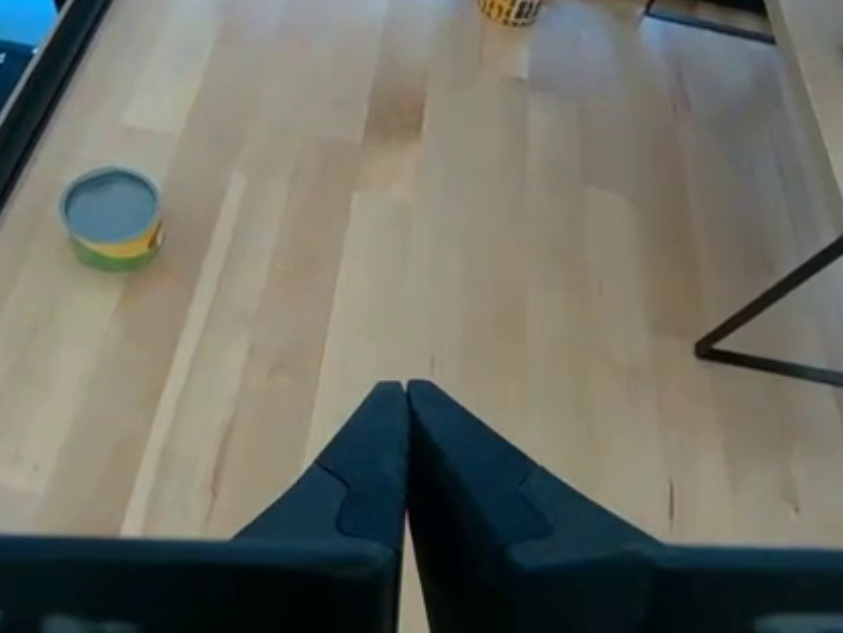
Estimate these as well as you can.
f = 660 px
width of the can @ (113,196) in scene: 6.4 cm
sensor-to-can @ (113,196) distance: 44.7 cm
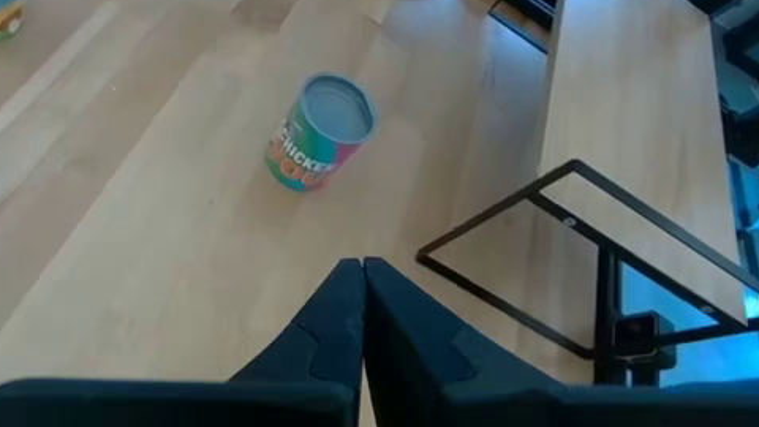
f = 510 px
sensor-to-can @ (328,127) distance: 38.8 cm
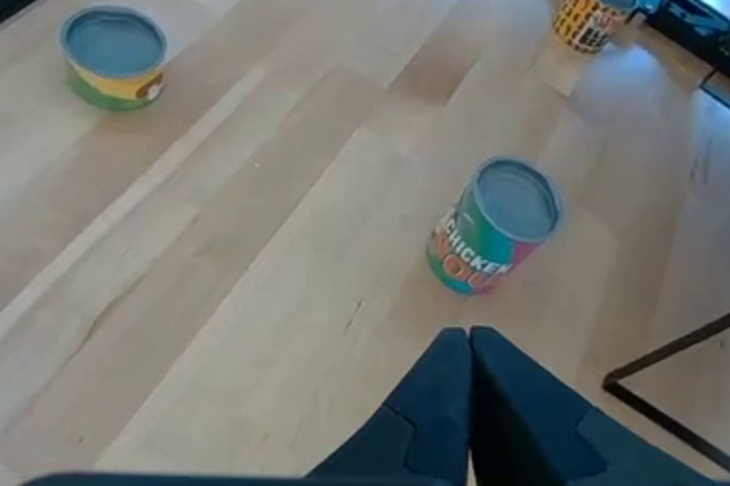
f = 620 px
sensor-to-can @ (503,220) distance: 39.3 cm
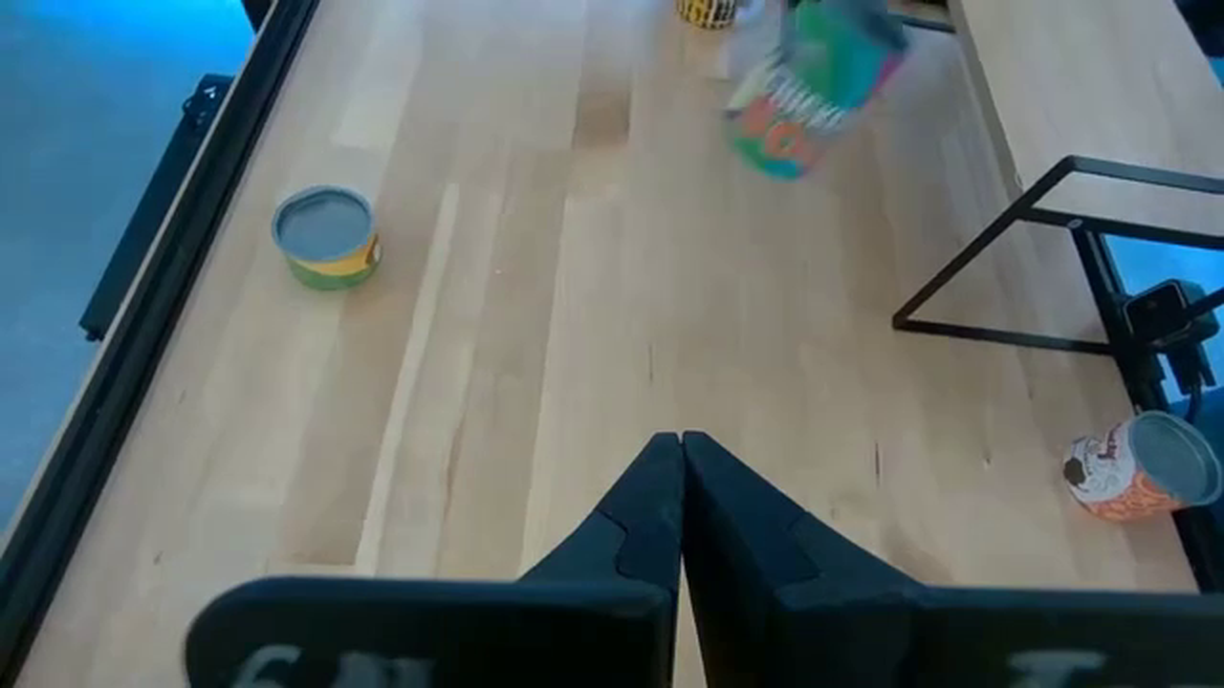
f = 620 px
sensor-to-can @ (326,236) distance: 41.6 cm
